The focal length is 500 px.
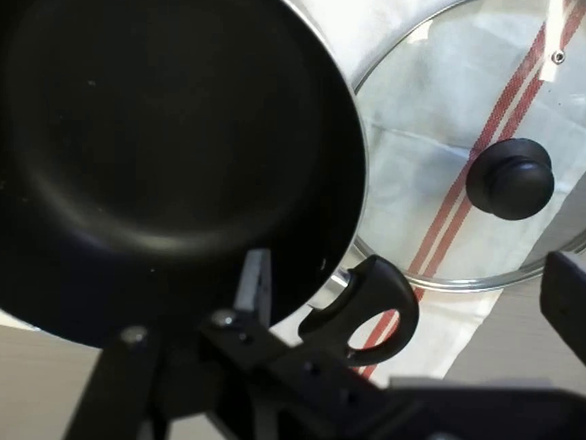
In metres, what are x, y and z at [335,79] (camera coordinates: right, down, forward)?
(0.023, -0.077, 0.270)

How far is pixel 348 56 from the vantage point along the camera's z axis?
0.338 metres

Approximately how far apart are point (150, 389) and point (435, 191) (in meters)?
0.333

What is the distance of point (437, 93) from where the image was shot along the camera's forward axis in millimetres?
350

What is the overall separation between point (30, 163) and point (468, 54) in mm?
316

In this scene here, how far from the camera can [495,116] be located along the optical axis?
1.180 ft

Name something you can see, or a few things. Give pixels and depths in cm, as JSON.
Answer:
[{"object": "knob", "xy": [516, 182], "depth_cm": 32.9}, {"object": "lid", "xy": [472, 121], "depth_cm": 36.1}]

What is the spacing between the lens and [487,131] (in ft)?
1.200

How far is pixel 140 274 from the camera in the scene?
1.278 ft

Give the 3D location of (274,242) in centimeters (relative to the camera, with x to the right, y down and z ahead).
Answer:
(-1.5, 1.7, 39.2)

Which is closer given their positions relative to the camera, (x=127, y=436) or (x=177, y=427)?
(x=127, y=436)

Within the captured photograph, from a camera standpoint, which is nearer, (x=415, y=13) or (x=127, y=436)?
(x=127, y=436)

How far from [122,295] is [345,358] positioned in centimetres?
16.5

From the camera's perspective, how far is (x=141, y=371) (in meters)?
0.098

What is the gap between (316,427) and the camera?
8.5 centimetres

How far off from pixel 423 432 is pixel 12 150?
356 millimetres

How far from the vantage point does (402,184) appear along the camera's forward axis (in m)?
0.388

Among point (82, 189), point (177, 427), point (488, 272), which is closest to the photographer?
point (82, 189)
